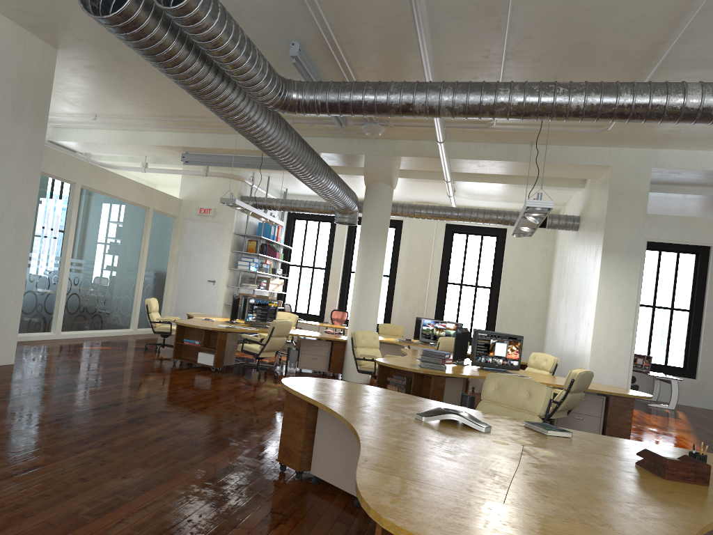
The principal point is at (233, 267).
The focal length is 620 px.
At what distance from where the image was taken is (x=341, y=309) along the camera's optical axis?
18.3 m

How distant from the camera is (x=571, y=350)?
37.9 ft

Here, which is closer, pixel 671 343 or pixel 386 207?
pixel 386 207

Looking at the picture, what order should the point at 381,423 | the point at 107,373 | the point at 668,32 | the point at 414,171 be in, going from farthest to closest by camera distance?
1. the point at 414,171
2. the point at 107,373
3. the point at 668,32
4. the point at 381,423

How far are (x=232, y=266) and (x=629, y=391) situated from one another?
9.27 m

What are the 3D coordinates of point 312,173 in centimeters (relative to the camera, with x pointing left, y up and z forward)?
(-128, 150, 987)

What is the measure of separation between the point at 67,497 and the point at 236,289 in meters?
12.4

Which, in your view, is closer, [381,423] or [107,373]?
[381,423]

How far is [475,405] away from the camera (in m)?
10.4

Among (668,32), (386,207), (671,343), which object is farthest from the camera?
(671,343)

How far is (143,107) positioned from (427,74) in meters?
5.88

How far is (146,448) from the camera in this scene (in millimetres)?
5296

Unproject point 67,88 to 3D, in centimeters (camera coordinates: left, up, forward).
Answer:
(283, 306, 1057)

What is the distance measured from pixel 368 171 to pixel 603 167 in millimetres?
3750

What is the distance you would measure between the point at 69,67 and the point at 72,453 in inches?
256

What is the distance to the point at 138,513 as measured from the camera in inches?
152

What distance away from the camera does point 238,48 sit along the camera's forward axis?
5202 mm

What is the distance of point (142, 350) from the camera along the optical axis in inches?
470

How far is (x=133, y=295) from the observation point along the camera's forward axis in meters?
14.5

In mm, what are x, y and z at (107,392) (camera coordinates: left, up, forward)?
(1518, -1511, 7465)

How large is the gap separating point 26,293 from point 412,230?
10.9 meters

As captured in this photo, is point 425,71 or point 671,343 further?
point 671,343

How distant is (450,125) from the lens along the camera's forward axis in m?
9.67
